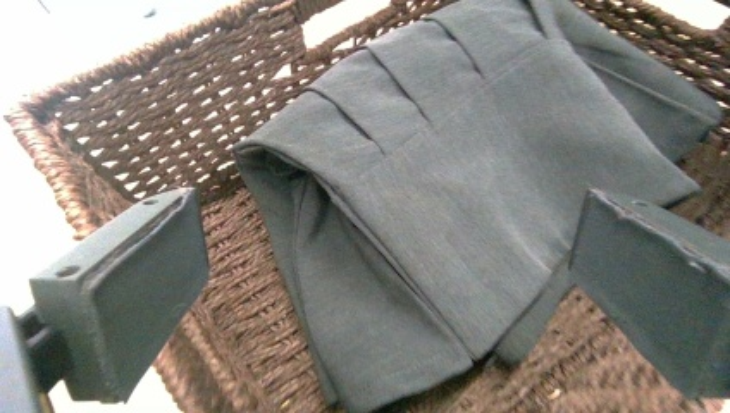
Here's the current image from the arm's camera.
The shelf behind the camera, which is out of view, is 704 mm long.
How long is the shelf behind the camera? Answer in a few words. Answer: 704 mm
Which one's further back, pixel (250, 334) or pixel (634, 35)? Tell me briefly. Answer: Pixel (634, 35), I'd say.
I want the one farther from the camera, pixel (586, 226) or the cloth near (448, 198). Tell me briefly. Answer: I'd go with the cloth near (448, 198).
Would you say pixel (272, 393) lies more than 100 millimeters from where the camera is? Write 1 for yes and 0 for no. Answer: 1
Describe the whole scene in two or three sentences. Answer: A dark grey-green piece of folded fabric with several pleats lies in a brown woven basket. Two dark gripper fingers reach in from the left and right edges of the photo. The background beyond the basket is bright and washed out.
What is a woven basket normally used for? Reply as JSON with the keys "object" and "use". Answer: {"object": "woven basket", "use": "storing or carrying things"}
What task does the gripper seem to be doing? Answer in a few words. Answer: Picking up or placing fabric
